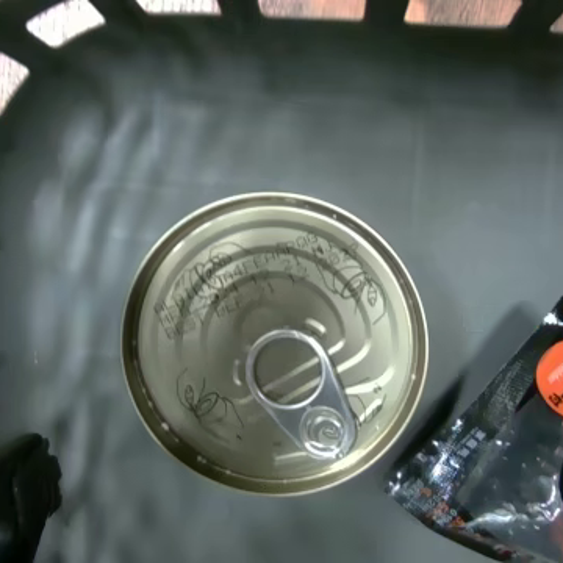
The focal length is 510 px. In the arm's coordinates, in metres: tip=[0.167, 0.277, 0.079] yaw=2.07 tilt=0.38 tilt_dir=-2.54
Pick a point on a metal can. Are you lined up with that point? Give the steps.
Metal can: pixel (274, 341)
Spot straight below the gripper: (310, 408)
Offset right in the image ≈ -0.009 m
Offset up in the image ≈ 0.016 m
Image right, in the arm's axes = (cos(yaw), sin(yaw)) = (cos(2.07), sin(2.07)) = (-0.479, 0.878)
Image up, in the arm's axes = (-sin(yaw), cos(yaw)) = (-0.878, -0.479)
Move = offset right * image right + offset up * image up = -0.009 * (-0.479, 0.878) + 0.016 * (-0.878, -0.479) = (-0.010, -0.016) m
Goal = tip + move = (0.167, 0.277) + (-0.010, -0.016) = (0.157, 0.261) m
Distance to move = sqrt((-0.010)^2 + (-0.016)^2) = 0.019 m
Lined up (within 0.02 m)? 0.019 < 0.02, so yes
